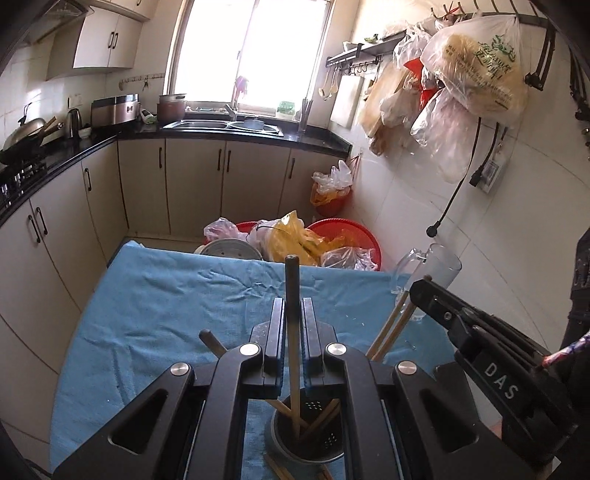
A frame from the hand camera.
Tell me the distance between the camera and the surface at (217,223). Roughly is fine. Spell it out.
Seventy-nine centimetres
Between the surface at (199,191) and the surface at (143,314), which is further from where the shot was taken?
The surface at (199,191)
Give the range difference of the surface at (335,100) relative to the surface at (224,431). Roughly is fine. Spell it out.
One hundred thirty-seven centimetres
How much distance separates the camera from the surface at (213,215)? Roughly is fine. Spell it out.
One hundred forty-one centimetres
